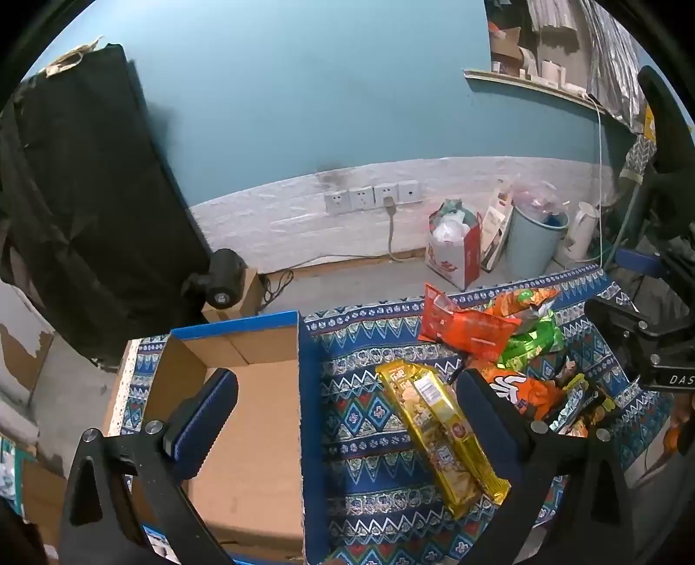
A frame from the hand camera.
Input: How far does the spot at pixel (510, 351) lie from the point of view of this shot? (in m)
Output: About 0.327 m.
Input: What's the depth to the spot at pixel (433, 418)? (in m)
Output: Around 0.273 m.
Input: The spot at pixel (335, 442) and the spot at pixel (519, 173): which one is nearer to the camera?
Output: The closer one is the spot at pixel (335, 442).
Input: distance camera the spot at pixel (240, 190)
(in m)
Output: Roughly 0.816 m.
